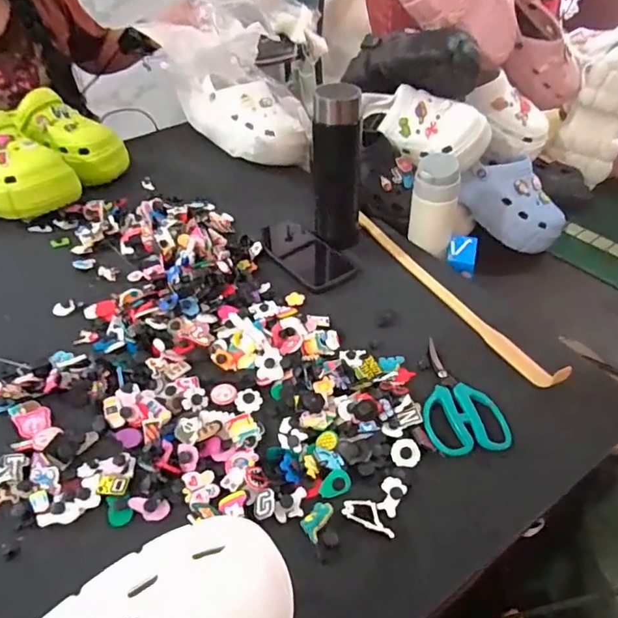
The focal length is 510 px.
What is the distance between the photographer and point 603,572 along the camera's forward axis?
2.175 feet

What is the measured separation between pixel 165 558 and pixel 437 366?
0.352 meters

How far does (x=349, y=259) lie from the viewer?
28.42 inches

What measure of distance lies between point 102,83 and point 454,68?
2.222m

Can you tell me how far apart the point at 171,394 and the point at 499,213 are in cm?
62.3

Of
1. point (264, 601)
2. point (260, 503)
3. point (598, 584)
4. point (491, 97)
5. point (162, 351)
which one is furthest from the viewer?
point (491, 97)

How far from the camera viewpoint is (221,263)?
648 millimetres

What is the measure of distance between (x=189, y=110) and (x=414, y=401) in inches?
30.42

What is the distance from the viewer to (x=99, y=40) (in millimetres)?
1236

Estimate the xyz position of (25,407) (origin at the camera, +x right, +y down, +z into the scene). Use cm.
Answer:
(-28.2, 10.0, 52.9)

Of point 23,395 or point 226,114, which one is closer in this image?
point 23,395

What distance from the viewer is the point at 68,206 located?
2.658 feet

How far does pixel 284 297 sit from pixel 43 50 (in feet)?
2.766

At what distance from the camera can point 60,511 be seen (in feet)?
1.446

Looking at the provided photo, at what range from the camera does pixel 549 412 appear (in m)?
0.508

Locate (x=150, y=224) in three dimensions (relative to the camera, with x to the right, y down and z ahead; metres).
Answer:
(-0.227, -0.119, 0.767)

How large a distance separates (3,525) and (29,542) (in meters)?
0.030

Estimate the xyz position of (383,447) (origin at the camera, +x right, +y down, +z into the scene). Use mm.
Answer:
(71, 132, 474)

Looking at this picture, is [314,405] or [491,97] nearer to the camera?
[314,405]

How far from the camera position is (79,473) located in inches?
18.33

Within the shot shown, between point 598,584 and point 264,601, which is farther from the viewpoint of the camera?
point 598,584

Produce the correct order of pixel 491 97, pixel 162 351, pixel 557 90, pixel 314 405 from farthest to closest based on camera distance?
pixel 557 90 → pixel 491 97 → pixel 162 351 → pixel 314 405

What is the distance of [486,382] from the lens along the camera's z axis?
0.543m
